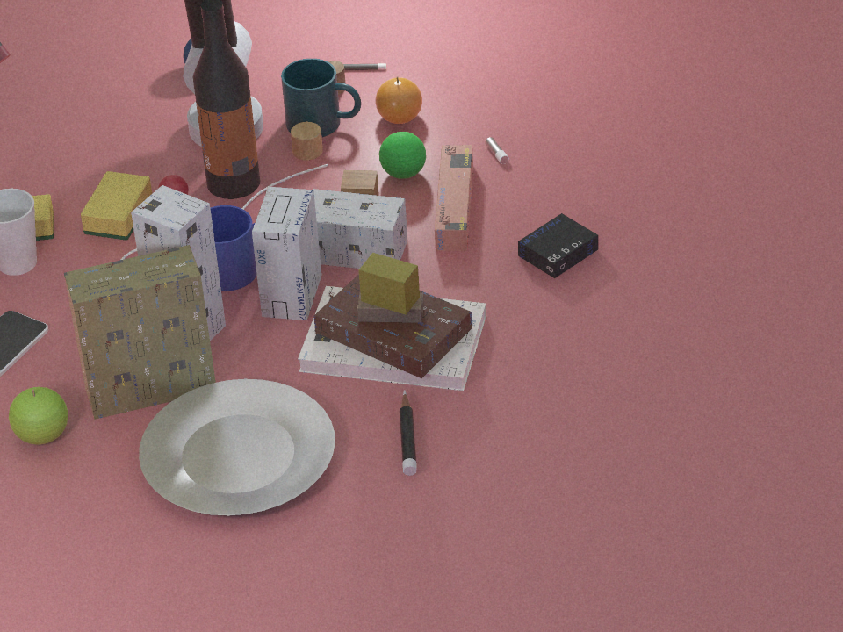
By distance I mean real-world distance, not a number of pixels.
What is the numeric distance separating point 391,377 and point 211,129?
1.580 feet

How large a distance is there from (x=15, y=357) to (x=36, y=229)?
25.2 cm

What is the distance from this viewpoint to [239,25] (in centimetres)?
343.3

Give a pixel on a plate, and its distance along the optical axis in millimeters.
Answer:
[236,447], 2995 millimeters

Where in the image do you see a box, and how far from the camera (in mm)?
(140,330), 2981 mm

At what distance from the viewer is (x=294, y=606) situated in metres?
2.792

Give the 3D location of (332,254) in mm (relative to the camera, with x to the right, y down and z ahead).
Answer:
(-121, -84, 3247)

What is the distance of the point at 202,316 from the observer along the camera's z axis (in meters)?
2.996

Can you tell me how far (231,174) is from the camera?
11.009 ft

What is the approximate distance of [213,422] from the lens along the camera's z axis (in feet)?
9.943

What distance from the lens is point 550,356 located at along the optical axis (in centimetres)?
310.1

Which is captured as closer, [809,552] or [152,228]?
[809,552]

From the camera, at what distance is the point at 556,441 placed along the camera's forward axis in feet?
9.781

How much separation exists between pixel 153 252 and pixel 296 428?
294mm

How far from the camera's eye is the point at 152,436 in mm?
2999

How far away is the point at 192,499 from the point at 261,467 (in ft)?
0.329

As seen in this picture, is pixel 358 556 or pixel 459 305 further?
pixel 459 305

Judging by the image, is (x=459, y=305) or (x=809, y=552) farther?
(x=459, y=305)

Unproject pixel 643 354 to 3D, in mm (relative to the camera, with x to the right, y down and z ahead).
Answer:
(286, 49, 3097)
